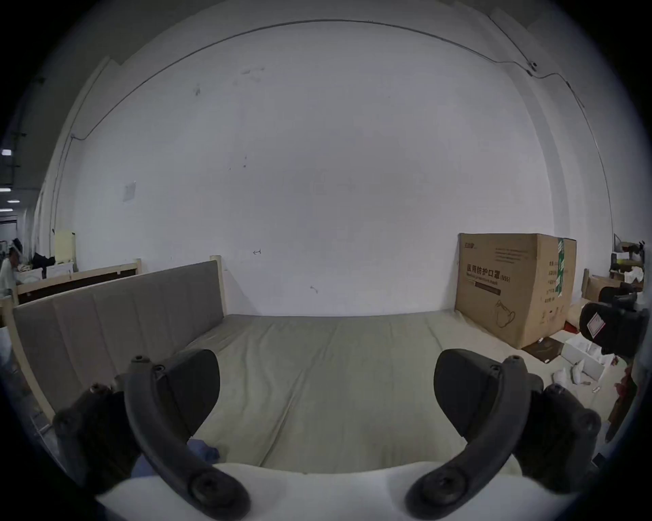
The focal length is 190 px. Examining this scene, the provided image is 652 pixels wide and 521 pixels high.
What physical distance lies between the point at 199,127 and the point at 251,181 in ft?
2.31

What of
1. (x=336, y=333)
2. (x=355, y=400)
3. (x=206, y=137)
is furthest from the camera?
(x=206, y=137)

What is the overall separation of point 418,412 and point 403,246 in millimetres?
874

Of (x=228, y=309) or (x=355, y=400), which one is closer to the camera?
(x=355, y=400)

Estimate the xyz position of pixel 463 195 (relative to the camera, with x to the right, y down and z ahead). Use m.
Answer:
(0.896, -0.432, 1.010)

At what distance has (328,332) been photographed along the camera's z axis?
893mm

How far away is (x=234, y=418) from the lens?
0.35 metres

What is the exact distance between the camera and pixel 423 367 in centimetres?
55.1

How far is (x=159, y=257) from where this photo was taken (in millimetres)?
1089

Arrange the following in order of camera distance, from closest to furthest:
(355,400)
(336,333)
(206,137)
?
(355,400) → (336,333) → (206,137)

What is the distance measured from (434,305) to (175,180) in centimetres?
197.4

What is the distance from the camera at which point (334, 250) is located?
1072 mm

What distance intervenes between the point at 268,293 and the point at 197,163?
1023mm

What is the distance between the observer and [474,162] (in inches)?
38.26

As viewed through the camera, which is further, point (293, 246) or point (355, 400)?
point (293, 246)

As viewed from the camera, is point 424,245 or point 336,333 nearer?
point 336,333

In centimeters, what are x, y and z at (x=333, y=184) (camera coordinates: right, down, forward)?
(4.3, -43.5, 103.1)

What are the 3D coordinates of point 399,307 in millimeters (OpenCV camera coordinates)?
(444, 278, 1097)

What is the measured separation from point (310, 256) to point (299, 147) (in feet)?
2.15

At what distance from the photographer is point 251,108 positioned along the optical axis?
38.28 inches

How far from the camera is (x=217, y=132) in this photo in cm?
99.3

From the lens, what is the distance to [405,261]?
3.510 ft

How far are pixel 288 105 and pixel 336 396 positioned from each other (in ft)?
4.96
